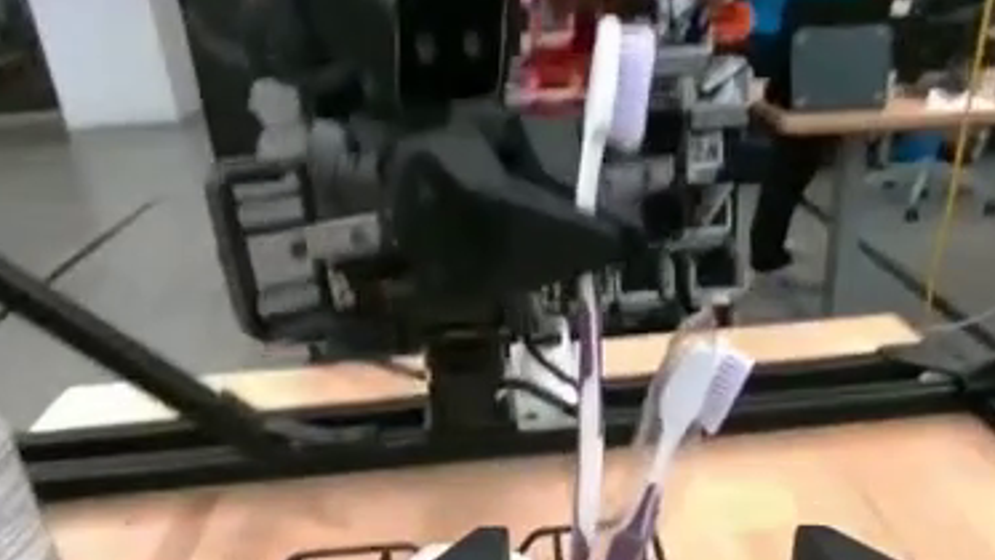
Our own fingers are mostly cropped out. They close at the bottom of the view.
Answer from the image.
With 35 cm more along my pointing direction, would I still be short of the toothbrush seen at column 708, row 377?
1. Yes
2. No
2

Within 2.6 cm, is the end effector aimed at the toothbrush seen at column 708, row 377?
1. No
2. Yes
1

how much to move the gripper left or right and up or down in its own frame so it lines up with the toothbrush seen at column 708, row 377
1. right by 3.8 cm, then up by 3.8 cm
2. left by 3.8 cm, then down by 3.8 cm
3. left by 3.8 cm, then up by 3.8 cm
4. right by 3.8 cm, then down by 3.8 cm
4

